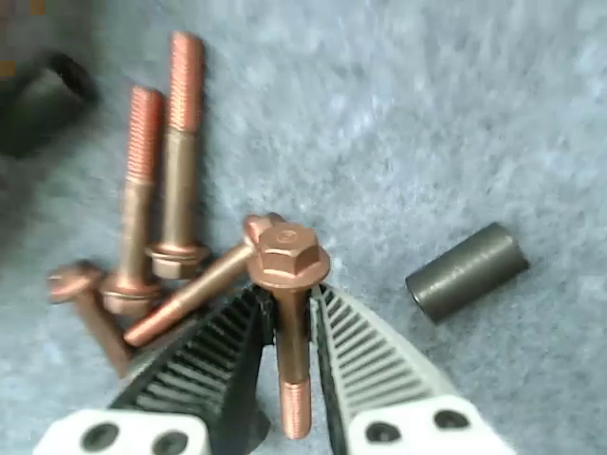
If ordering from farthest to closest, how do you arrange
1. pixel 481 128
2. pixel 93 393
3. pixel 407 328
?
pixel 93 393
pixel 407 328
pixel 481 128

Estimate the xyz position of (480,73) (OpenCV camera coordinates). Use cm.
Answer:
(5.2, -4.5, 12.6)

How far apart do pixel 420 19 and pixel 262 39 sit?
0.047 metres

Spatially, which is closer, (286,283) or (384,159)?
(286,283)

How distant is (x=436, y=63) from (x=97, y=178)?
4.59 inches

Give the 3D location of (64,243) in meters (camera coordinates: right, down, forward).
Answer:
(-0.087, 0.006, 0.156)

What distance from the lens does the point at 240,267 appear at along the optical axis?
0.142m

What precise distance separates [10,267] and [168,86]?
0.306ft

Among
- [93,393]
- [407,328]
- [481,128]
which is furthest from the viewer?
[93,393]

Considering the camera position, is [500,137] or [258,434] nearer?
[500,137]

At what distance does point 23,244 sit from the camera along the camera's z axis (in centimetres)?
15.8

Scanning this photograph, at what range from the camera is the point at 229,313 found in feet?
0.364

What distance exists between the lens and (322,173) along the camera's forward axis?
14.0 cm

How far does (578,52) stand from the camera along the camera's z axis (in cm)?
12.2

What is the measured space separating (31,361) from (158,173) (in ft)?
0.324

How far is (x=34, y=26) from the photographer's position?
134 mm

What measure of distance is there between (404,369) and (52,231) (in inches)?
5.21

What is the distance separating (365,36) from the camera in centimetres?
12.6

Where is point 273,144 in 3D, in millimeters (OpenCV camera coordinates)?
(-10, -27, 139)

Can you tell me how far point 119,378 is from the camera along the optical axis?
6.69 inches

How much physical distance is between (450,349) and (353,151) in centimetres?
7.9

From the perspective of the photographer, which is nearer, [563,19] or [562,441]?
[563,19]

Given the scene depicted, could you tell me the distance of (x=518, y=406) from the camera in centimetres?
15.6
